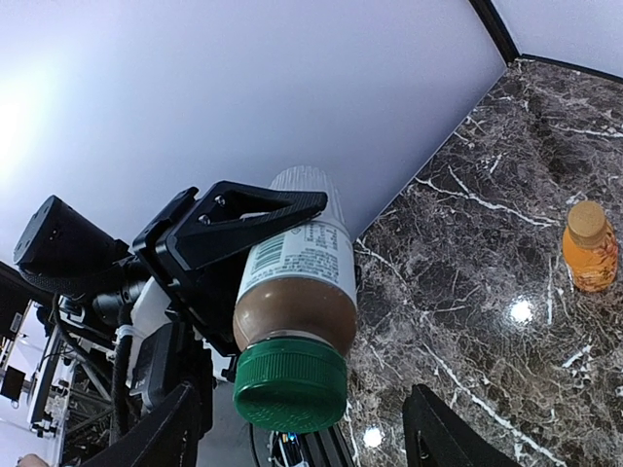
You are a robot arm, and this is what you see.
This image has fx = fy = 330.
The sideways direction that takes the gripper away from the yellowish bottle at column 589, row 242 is left.
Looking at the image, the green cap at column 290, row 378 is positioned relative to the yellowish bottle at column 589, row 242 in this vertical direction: down.
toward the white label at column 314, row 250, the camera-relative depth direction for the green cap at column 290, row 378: farther
